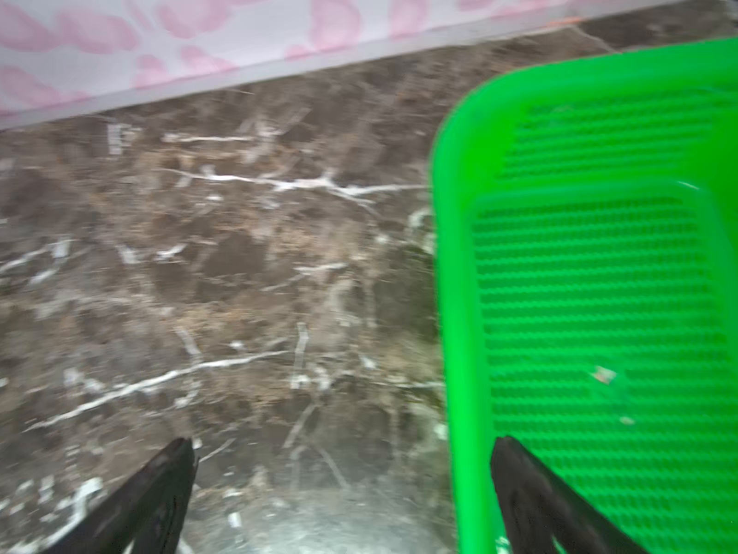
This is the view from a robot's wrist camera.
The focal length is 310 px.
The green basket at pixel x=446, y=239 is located 5.1 in from the end effector's fingertips.
